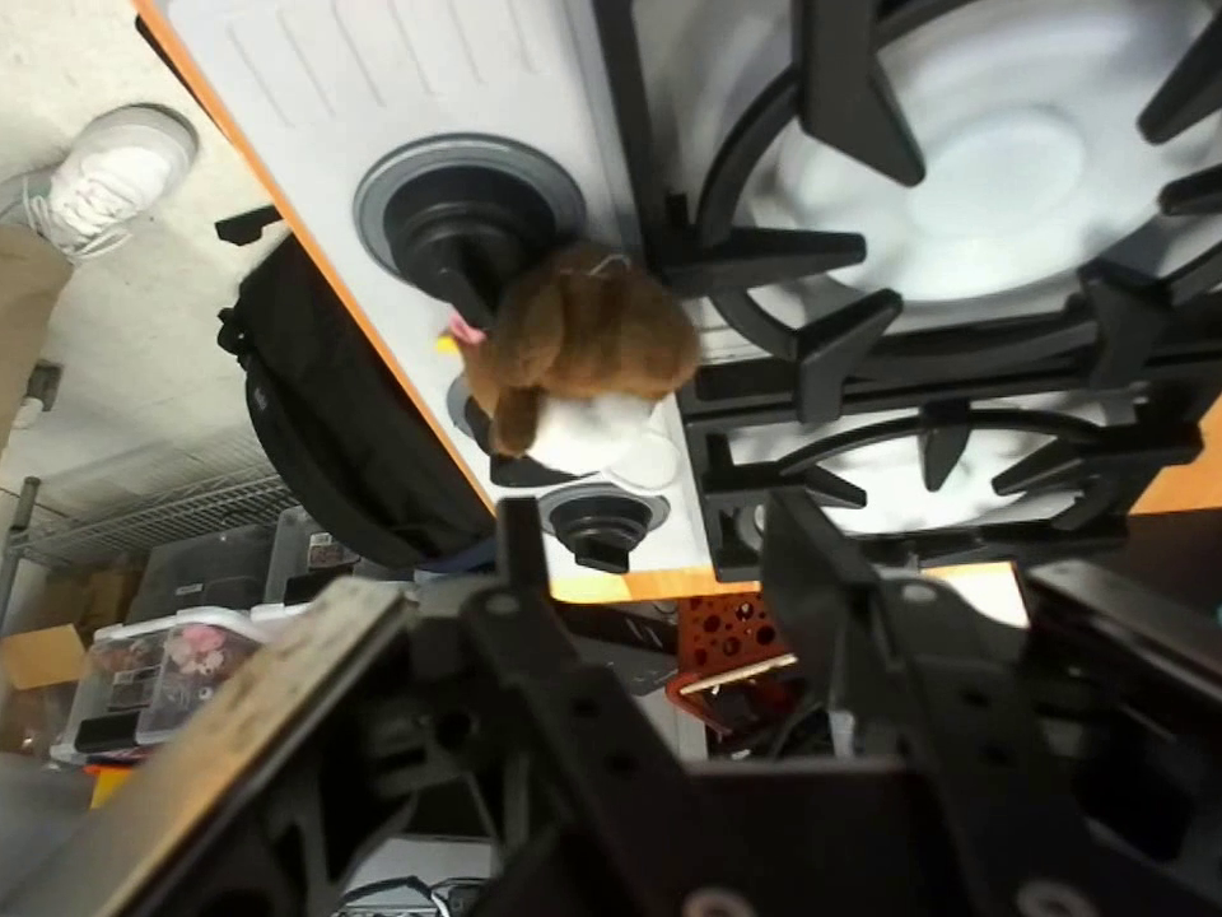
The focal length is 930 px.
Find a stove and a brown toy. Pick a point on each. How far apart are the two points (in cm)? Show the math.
Stove: pixel (962, 199), depth ≈ 20.3 cm
Brown toy: pixel (589, 335), depth ≈ 19.6 cm
Difference across the image ≈ 8.7 cm
Depth difference = 20.3 − 19.6 = 0.7 cm
Total distance = √(difference across the image² + depth difference²) = √(8.7² + 0.7²) = 8.7 cm
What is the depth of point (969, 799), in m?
0.085
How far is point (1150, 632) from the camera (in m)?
0.107
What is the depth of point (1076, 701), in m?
0.112
